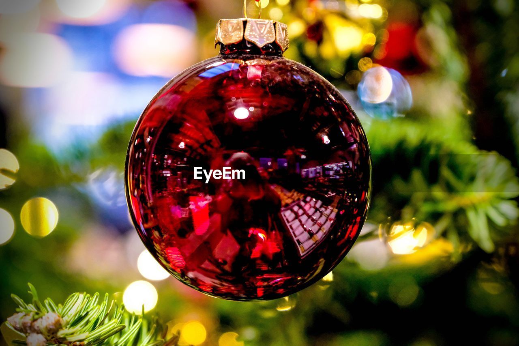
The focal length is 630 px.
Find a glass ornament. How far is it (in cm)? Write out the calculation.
Location: (260, 181)
Edges: (246, 299), (252, 20)
Apparent span = √((252 - 246)² + (299 - 20)²) = 279 px
Real span ≈ 7.6 cm
Distance from the camera = focal length · real span / apparent span = 630 · 7.6 / 279 = 17.2 cm
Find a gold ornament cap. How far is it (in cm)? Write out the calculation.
Location: (251, 32)
Edges: (216, 30), (287, 34)
Apparent span = √((287 - 216)² + (34 - 30)²) = 71 px
Real span ≈ 2.1 cm
Distance from the camera = focal length · real span / apparent span = 630 · 2.1 / 71 = 18.6 cm
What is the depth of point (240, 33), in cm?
18.4
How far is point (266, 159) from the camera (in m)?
0.165
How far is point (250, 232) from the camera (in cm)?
16.8
